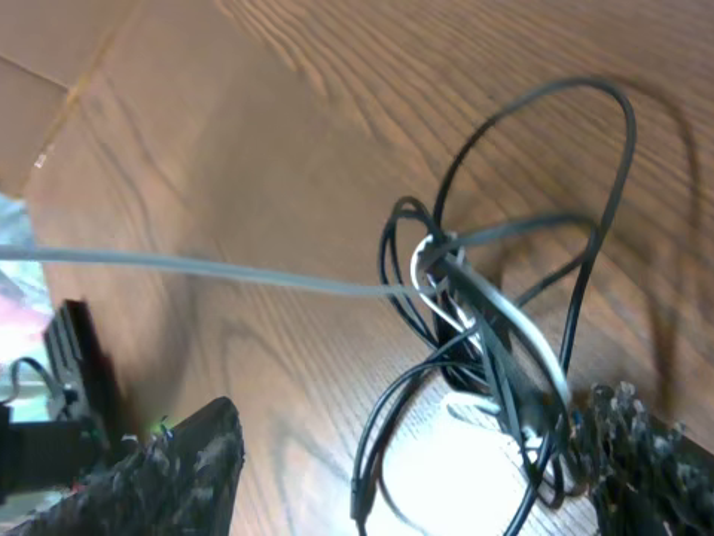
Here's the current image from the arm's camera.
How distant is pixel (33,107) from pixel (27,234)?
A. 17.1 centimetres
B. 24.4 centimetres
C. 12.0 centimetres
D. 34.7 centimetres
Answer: B. 24.4 centimetres
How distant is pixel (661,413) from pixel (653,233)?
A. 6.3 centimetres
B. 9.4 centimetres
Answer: B. 9.4 centimetres
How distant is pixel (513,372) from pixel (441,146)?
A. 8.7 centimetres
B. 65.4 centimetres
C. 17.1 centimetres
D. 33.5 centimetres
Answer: C. 17.1 centimetres
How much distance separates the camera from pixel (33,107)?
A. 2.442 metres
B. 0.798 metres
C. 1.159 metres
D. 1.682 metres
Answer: B. 0.798 metres
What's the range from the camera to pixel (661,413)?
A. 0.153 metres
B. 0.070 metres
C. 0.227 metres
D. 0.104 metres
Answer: C. 0.227 metres
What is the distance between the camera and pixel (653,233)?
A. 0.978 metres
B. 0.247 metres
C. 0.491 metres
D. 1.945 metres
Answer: B. 0.247 metres
